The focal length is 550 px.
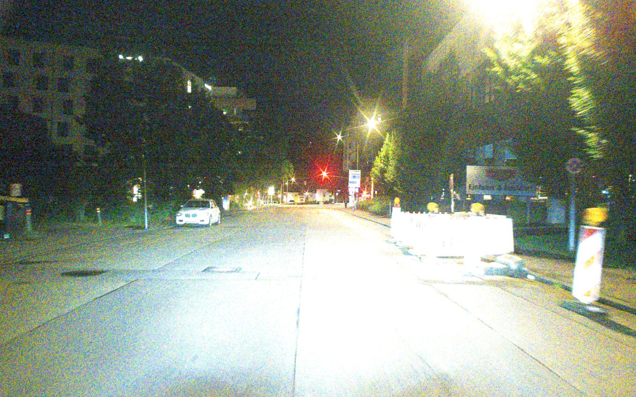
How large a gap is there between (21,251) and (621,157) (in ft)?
49.3

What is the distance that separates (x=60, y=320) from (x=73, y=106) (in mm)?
75981

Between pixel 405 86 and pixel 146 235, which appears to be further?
pixel 405 86

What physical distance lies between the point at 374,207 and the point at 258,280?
187ft

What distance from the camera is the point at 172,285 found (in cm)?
993

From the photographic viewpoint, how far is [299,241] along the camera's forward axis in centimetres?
2023

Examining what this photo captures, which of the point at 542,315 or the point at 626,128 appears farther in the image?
the point at 626,128

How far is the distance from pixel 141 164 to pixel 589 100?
2544cm

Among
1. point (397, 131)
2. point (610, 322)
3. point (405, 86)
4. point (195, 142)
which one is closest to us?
point (610, 322)

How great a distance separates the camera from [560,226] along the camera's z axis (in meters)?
27.2

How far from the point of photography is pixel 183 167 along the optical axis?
35.2 meters

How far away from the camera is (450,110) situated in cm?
3634

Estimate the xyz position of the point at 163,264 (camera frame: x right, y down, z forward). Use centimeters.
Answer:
(-358, 146, 1283)

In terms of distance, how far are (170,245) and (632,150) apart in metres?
13.1

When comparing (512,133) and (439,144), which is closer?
(512,133)

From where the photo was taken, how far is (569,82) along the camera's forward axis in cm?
1481

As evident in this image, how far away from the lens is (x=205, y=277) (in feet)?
35.5

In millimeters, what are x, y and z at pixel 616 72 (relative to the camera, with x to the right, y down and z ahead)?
(5972, -2413, 11031)

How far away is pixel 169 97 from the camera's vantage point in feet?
111

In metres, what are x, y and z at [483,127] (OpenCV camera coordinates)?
(11.79, -4.84, 39.24)

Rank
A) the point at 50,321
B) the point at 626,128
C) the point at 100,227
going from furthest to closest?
the point at 100,227, the point at 626,128, the point at 50,321

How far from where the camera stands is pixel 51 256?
14355mm

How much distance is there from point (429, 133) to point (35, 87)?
194ft
